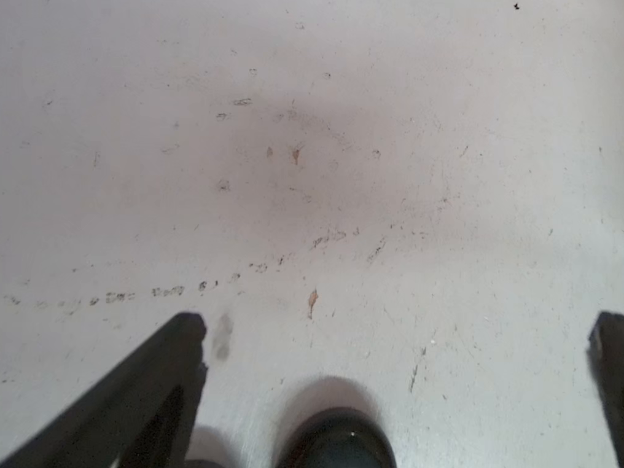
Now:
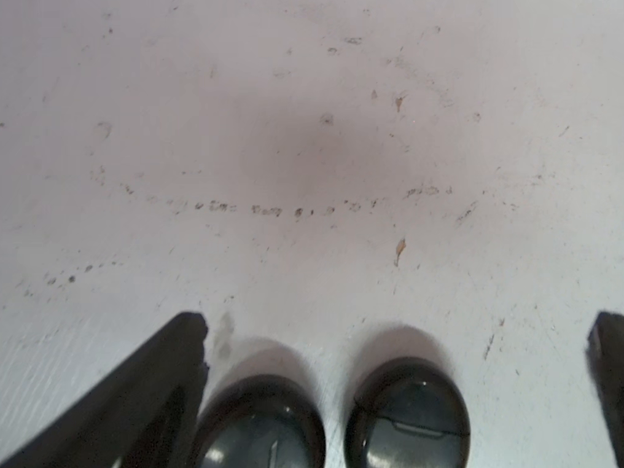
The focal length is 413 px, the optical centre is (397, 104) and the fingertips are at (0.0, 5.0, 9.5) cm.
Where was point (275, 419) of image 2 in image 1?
out of view
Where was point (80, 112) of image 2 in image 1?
out of view
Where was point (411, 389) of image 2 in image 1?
[332, 443]
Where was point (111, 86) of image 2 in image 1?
out of view
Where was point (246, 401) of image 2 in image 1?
out of view
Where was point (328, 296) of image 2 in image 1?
[243, 364]
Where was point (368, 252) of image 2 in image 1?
[279, 310]
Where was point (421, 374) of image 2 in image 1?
[342, 425]
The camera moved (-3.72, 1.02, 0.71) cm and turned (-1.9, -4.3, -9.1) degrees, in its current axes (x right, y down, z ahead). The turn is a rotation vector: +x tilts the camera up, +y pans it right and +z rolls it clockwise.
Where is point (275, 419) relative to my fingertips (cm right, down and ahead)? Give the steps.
Match in image 1: out of view, so can't triangulate
Depth ≈ 14.5 cm
Right of the camera ≈ -4.3 cm
Down from the camera ≈ 10.4 cm
From the fingertips = (right, down, depth) - fingertips = (-4.3, 10.4, 14.5) - (0.0, 5.0, 9.5) = (-4.3, 5.4, 5.0) cm
If I closed now, would that point be between the fingertips? no
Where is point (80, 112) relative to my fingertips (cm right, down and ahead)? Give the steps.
Match in image 1: out of view, so can't triangulate
Depth ≈ 16.6 cm
Right of the camera = (x - centre x) × depth / focal length = (80 - 397) × 16.6 / 413 = -12.7 cm
Down from the camera = (y - centre y) × depth / focal length = (112 - 104) × 16.6 / 413 = 0.3 cm
From the fingertips = (right, down, depth) - fingertips = (-12.7, 0.3, 16.6) - (0.0, 5.0, 9.5) = (-12.7, -4.7, 7.1) cm
If I closed now, would that point be between the fingertips? no
